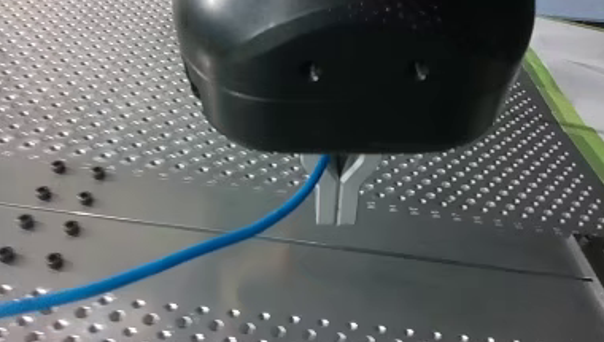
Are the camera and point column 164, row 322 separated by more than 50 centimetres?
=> No.
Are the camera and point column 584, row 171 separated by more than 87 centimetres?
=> No.
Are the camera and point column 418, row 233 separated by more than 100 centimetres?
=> No.
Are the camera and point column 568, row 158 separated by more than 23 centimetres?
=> Yes.
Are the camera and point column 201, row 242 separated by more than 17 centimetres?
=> Yes.
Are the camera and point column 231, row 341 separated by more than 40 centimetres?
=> No.
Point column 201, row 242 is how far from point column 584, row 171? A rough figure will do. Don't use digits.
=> Forty-four centimetres.
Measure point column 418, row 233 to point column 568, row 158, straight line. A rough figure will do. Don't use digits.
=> Twenty-six centimetres.
